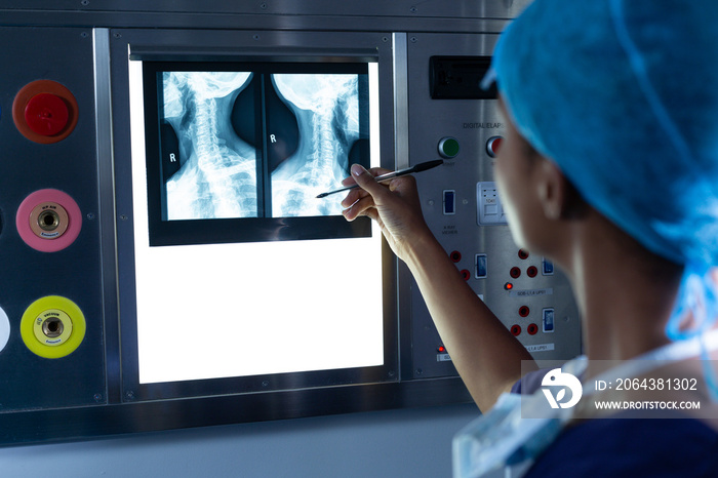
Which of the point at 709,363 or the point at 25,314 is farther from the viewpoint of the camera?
the point at 25,314

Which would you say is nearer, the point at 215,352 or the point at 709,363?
the point at 709,363

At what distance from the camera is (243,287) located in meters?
1.19

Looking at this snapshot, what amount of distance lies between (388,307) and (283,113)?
44cm

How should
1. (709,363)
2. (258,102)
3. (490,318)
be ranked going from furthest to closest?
(258,102)
(490,318)
(709,363)

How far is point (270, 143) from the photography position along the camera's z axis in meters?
1.18

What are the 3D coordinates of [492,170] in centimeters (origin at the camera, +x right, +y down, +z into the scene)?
(28, -14, 130)

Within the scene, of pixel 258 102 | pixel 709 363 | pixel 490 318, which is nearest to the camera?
pixel 709 363

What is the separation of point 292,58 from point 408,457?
0.85m

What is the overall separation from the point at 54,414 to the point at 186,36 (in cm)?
74

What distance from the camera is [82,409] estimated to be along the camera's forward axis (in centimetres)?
113

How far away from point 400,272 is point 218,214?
382mm

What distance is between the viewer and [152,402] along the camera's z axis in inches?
45.5

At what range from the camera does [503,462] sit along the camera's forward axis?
603 millimetres

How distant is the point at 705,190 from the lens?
50cm

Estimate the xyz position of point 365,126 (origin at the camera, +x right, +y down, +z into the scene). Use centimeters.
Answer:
(1, -23, 123)

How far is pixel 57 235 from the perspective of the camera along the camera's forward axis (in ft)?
3.65

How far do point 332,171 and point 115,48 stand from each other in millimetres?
461

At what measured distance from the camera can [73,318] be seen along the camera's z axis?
1123 mm

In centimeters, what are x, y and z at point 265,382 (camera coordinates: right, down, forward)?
(-19, 28, 121)

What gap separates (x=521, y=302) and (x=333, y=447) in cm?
50

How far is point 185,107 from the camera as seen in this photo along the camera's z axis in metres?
1.15

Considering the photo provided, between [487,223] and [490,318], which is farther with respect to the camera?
[487,223]
